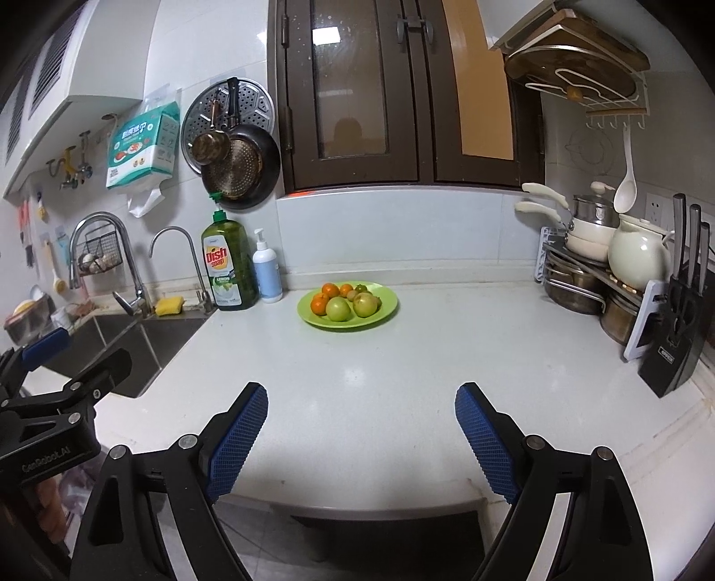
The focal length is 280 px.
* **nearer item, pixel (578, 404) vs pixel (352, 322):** pixel (578, 404)
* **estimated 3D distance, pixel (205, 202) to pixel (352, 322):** 21 inches
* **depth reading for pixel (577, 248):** 19 inches
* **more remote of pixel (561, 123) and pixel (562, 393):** pixel (561, 123)
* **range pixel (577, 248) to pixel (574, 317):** 6 inches
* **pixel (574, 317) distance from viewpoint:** 20 inches
